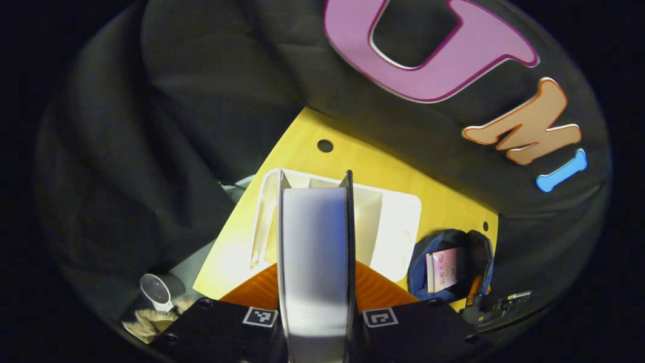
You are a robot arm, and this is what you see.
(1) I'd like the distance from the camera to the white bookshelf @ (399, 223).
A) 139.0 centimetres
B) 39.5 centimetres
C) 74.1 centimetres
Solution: B)
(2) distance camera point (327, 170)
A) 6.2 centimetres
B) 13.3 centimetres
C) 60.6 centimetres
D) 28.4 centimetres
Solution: C)
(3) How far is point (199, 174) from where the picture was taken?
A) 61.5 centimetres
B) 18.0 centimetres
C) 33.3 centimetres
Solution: A)
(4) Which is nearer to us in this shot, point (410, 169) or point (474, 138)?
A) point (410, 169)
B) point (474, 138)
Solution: B)
